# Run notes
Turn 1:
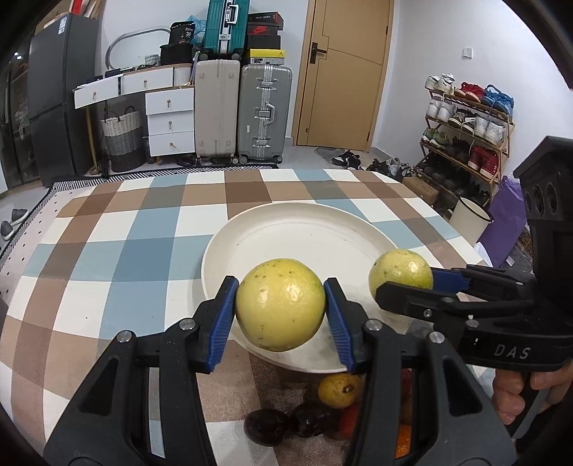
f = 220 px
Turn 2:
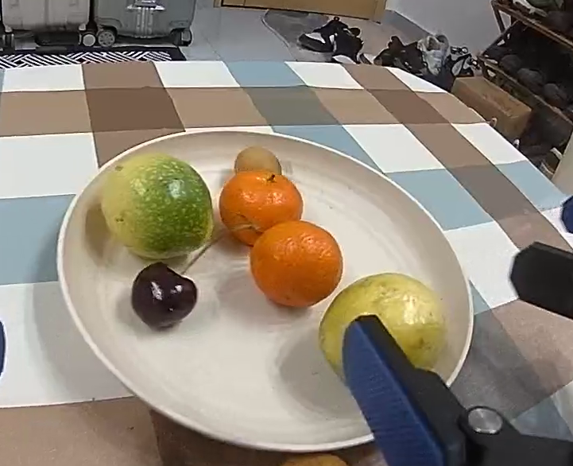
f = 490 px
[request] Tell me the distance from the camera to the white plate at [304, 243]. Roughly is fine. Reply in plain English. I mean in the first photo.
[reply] I'd say 24 cm.
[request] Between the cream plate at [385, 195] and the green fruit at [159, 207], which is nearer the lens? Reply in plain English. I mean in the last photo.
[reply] That would be the green fruit.
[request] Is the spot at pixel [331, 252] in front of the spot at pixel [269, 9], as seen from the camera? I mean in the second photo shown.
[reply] Yes.
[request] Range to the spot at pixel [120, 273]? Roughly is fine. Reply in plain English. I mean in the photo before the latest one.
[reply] Approximately 18 cm.
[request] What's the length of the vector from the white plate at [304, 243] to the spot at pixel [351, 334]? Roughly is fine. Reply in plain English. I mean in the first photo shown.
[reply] roughly 18 cm
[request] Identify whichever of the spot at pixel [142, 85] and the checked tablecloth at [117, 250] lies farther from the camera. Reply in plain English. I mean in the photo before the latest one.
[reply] It's the spot at pixel [142, 85].
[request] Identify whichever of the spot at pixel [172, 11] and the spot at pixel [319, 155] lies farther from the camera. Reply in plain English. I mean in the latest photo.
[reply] The spot at pixel [172, 11] lies farther out.
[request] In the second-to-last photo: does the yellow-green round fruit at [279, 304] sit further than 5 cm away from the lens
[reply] Yes.
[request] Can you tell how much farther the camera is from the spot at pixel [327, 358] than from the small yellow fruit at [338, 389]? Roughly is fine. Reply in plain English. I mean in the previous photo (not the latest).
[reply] The spot at pixel [327, 358] sits 4 cm further back.
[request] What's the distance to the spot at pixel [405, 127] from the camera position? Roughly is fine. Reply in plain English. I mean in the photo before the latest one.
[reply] Its depth is about 185 cm.
